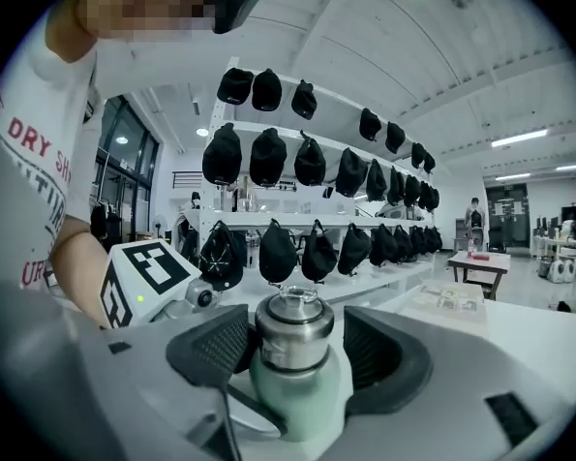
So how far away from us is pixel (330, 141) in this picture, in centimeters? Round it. 69 centimeters
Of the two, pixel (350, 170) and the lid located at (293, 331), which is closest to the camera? the lid located at (293, 331)
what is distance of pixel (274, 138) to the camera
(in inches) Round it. 20 inches
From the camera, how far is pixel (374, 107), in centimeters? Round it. 169 centimeters
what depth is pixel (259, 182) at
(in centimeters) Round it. 59 centimeters
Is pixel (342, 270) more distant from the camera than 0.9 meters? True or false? false
